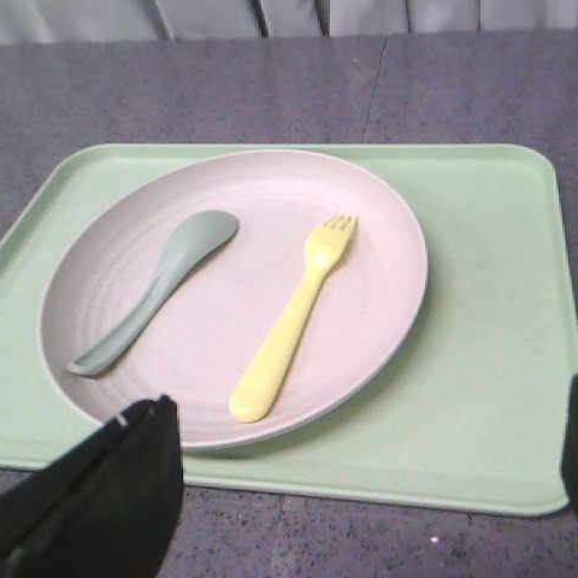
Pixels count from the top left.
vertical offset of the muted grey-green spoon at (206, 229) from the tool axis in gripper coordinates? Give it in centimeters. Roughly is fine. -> The gripper should go 4cm down.
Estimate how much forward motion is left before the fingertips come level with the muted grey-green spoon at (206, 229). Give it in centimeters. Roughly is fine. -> About 28cm, forward only.
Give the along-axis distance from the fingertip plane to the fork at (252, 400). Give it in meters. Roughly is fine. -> 0.17m along the approach axis.
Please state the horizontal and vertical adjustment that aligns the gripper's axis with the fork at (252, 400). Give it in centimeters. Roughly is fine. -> Move the gripper 6cm left and 10cm down.
